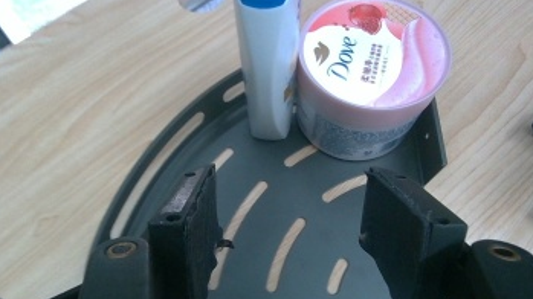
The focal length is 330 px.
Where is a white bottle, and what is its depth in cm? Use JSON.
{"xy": [266, 17], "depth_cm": 15.0}
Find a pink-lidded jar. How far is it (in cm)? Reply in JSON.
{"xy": [374, 48], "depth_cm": 20.9}
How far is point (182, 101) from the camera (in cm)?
28.9
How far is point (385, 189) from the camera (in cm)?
9.2
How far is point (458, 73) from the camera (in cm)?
28.6
